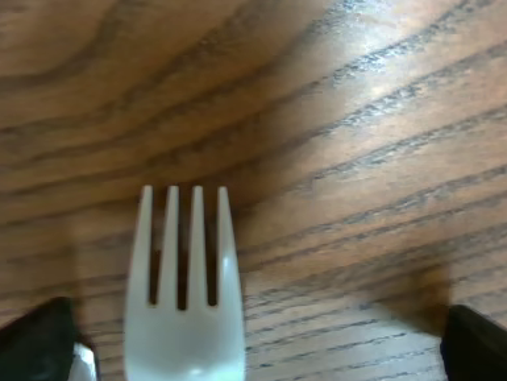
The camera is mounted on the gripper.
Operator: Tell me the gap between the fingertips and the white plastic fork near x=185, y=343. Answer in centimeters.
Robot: About 1.6 centimetres from the white plastic fork near x=185, y=343.
